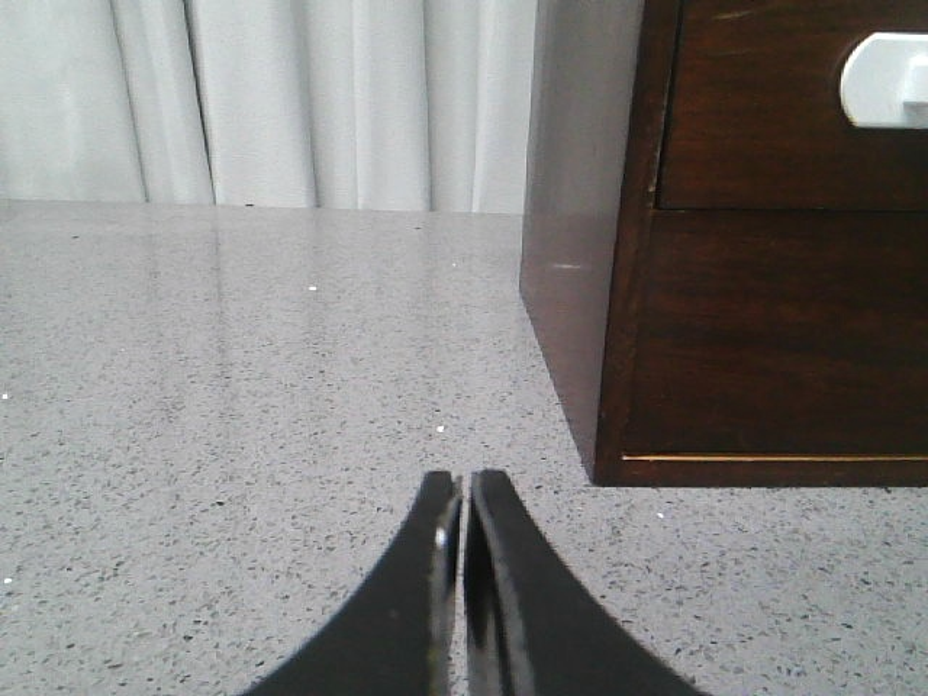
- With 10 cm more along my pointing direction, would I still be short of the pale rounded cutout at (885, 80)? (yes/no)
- Yes
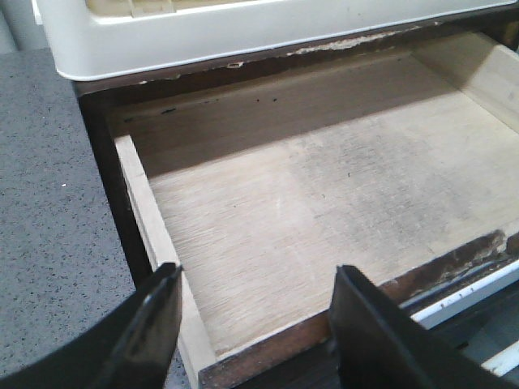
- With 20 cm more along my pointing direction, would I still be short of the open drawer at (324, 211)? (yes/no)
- No
